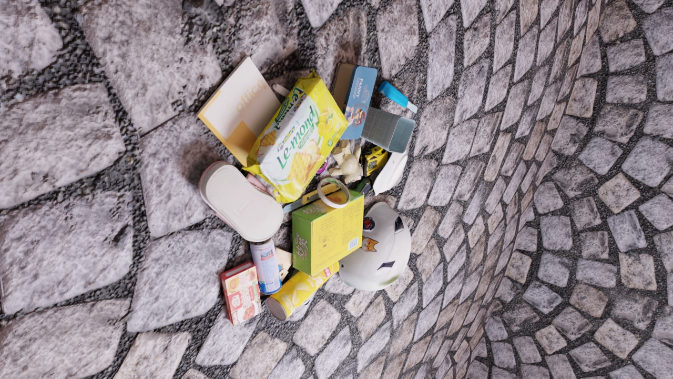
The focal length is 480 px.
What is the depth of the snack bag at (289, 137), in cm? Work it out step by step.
Endpoints: (317, 74), (248, 171)
Actual size ≈ 24.3 cm
Size in pixels = √((317 - 248)² + (171 - 74)²) = 119 px
Distance = focal length × actual size / size in pixels = 480 × 24.3 / 119 = 98.0 cm
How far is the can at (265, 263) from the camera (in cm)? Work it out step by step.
Endpoints: (261, 242), (272, 294)
Actual size ≈ 12.1 cm
Size in pixels = √((272 - 261)² + (294 - 242)²) = 53 px
Distance = focal length × actual size / size in pixels = 480 × 12.1 / 53 = 109.6 cm
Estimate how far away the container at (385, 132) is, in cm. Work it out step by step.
Endpoints: (364, 123), (411, 138)
Actual size ≈ 12.3 cm
Size in pixels = √((411 - 364)² + (138 - 123)²) = 49 px
Distance = focal length × actual size / size in pixels = 480 × 12.3 / 49 = 120.5 cm
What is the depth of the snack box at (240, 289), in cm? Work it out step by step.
Endpoints: (236, 266), (247, 320)
Actual size ≈ 12.4 cm
Size in pixels = √((247 - 236)² + (320 - 266)²) = 55 px
Distance = focal length × actual size / size in pixels = 480 × 12.4 / 55 = 108.2 cm
